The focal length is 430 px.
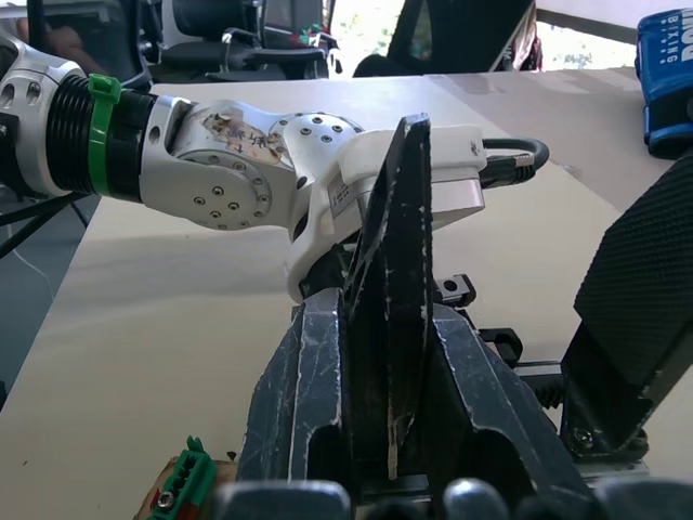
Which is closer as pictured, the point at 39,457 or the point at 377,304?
the point at 377,304

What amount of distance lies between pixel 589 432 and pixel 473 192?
0.07 m

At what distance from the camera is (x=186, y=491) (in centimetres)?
13.4

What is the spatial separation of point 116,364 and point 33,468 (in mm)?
53

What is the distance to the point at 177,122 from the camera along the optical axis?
8.18 inches

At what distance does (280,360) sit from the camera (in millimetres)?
68

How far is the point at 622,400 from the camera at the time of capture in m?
0.09

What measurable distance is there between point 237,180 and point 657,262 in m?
0.17

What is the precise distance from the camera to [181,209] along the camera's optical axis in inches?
8.47

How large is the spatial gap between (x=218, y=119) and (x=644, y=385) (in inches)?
7.94

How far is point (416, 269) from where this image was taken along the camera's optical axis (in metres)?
0.07

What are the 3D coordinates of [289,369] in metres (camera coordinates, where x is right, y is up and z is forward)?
(-0.009, -0.018, 0.066)

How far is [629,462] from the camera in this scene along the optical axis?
103mm

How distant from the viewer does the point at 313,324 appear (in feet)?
0.24

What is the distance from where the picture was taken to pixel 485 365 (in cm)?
6.7

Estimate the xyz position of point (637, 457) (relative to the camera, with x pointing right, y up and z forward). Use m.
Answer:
(0.071, -0.050, 0.103)

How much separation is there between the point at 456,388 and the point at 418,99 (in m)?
0.56

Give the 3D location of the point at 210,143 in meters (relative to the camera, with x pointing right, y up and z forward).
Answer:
(-0.066, 0.053, 0.202)

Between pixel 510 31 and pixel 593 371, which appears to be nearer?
pixel 593 371

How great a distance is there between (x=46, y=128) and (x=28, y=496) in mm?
150

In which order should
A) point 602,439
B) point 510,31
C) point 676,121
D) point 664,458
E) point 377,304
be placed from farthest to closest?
point 510,31
point 676,121
point 664,458
point 602,439
point 377,304

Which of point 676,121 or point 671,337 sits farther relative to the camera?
point 676,121

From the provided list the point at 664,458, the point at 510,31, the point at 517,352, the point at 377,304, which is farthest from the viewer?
the point at 510,31
